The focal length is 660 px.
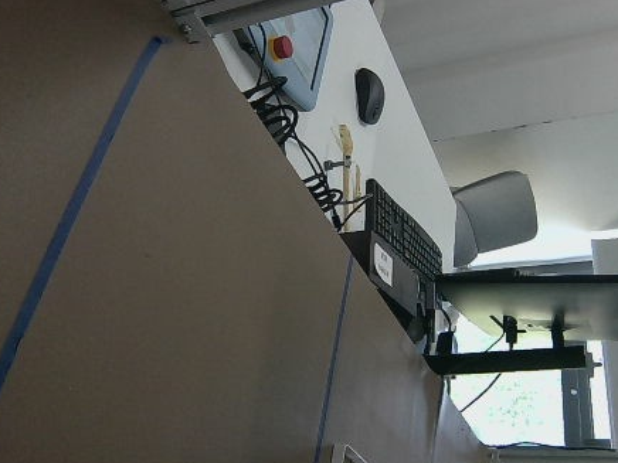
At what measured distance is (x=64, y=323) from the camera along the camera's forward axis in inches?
16.29

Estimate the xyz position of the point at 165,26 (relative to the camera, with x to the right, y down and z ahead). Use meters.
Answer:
(-0.115, -0.164, 0.532)

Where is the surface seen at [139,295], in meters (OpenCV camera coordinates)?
(-0.120, 0.045, 0.477)

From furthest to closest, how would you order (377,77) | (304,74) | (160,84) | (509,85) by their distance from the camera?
(509,85) > (377,77) > (304,74) > (160,84)

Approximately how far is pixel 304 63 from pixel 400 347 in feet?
1.434

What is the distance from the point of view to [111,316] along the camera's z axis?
1.473ft

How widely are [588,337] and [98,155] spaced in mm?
1098

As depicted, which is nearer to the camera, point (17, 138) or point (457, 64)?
point (17, 138)

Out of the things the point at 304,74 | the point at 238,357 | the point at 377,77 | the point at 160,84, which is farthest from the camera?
the point at 377,77

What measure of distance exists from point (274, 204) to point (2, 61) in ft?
1.049

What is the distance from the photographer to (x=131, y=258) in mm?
473

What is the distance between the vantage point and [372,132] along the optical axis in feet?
4.127

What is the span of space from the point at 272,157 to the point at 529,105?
6.141ft

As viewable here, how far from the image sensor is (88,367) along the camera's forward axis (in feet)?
1.398

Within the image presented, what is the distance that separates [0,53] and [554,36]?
7.673 feet

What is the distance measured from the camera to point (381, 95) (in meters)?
1.236

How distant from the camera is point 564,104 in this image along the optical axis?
225.7 cm

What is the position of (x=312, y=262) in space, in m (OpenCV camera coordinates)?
(0.004, 0.035, 0.731)

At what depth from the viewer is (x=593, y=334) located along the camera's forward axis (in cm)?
125.0

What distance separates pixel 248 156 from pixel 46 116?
0.786 feet

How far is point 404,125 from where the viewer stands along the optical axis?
4.781ft

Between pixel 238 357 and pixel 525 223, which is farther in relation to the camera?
pixel 525 223
